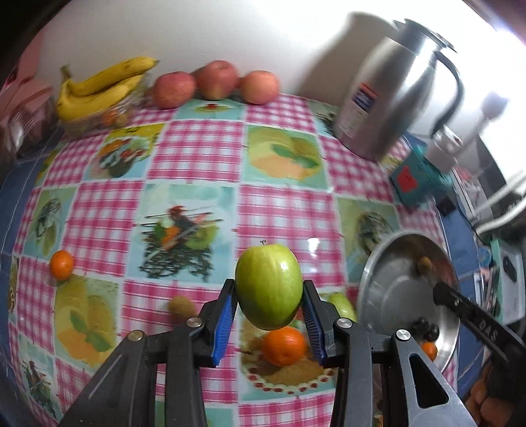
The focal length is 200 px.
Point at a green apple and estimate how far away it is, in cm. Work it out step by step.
Location: (269, 283)
Edges: (236, 290), (302, 284)
Apparent span = √((302 - 236)² + (290 - 284)²) = 66 px
True span ≈ 3.5 cm
Distance from the camera = focal length · true span / apparent span = 200 · 3.5 / 66 = 10.6 cm
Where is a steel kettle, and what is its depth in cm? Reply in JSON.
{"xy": [390, 91], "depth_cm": 19.5}
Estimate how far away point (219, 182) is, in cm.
23.6
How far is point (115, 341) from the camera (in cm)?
14.4
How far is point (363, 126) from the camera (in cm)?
26.1
